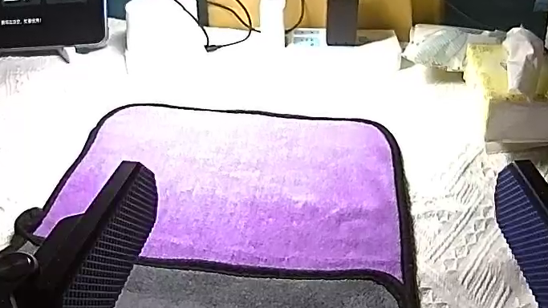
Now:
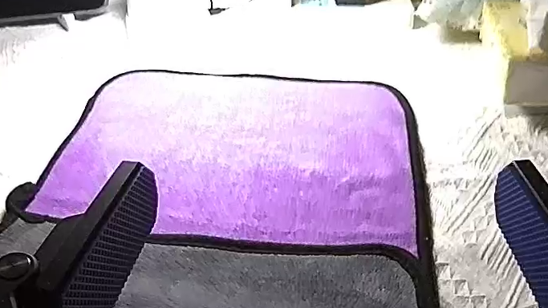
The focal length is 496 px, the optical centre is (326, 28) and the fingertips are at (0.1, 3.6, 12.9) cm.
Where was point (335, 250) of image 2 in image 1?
[326, 275]
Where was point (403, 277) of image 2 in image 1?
[389, 300]
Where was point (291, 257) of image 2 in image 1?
[285, 281]
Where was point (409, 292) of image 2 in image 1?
out of view
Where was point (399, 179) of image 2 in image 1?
[386, 211]
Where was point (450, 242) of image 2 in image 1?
[432, 269]
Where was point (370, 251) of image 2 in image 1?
[358, 276]
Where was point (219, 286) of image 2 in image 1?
[219, 307]
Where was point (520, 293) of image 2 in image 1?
out of view
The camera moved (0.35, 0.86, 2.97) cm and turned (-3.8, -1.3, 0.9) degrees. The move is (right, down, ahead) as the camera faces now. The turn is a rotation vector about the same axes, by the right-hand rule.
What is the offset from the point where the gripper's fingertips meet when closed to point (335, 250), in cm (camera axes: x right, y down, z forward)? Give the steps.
Match in image 1: (326, 275)
Lens distortion: too large to triangulate
Depth by eye ≈ 29.8 cm
Right of the camera ≈ 0.6 cm
Down from the camera ≈ 14.4 cm
Offset = (right, down, depth) - fingertips = (0.6, 14.4, 29.8) - (0.1, 3.6, 12.9) = (0.5, 10.8, 16.9) cm
If I closed now, would that point be between the fingertips? no
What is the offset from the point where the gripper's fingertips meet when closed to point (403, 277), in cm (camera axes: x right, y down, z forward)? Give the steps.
Match in image 1: (389, 300)
Lens distortion: too large to triangulate
Depth by eye ≈ 27.2 cm
Right of the camera ≈ 4.7 cm
Down from the camera ≈ 15.2 cm
Offset = (right, down, depth) - fingertips = (4.7, 15.2, 27.2) - (0.1, 3.6, 12.9) = (4.6, 11.6, 14.3) cm
If I closed now, would that point be between the fingertips? no
